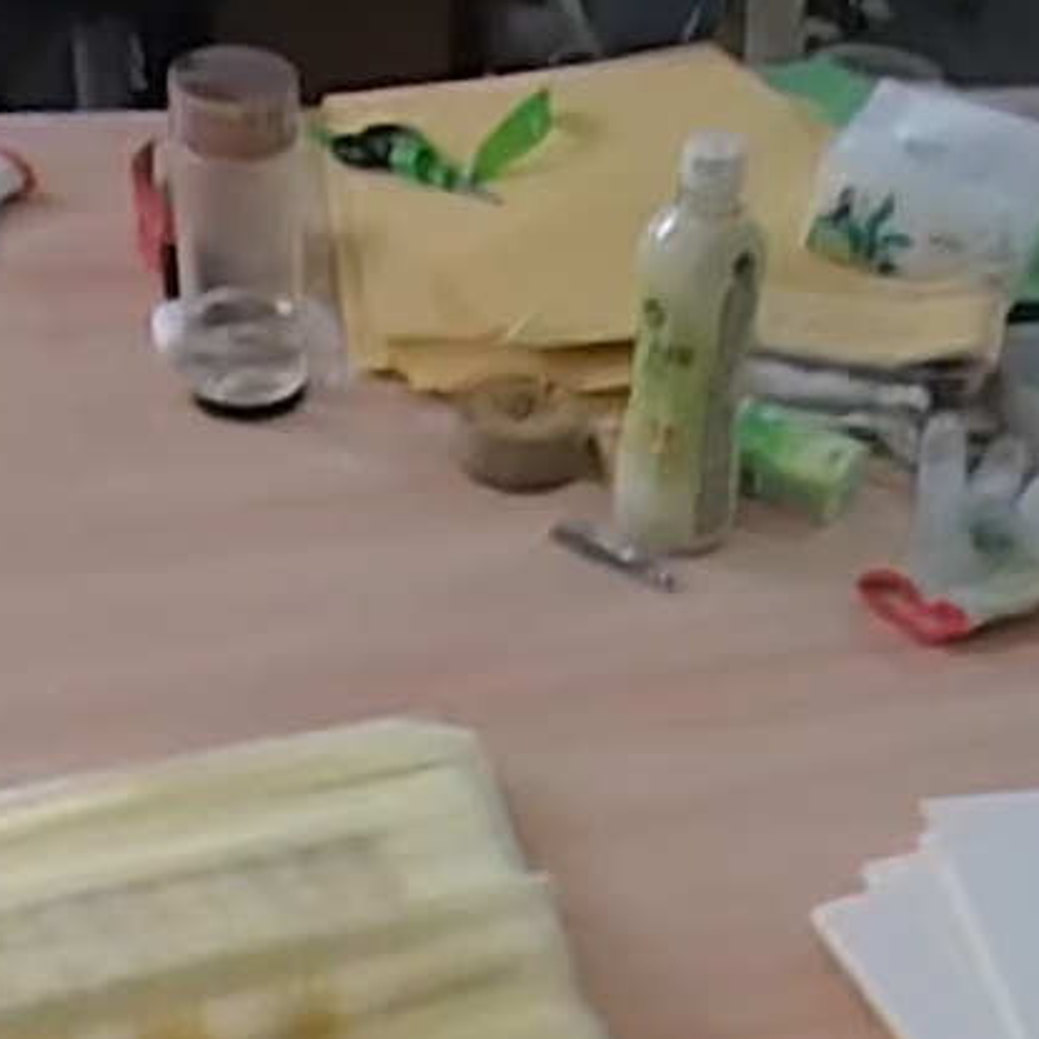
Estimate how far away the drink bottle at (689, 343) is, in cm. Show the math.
Opposite edges: (713, 132), (668, 554)
True size ≈ 21.0 cm
Apparent size = sqrt((713 - 668)^2 + (554 - 132)^2) = 424 px
Focal length ≈ 1820 px
Distance = focal length * true size / apparent size = 1820 * 21.0 / 424 = 90.1 cm
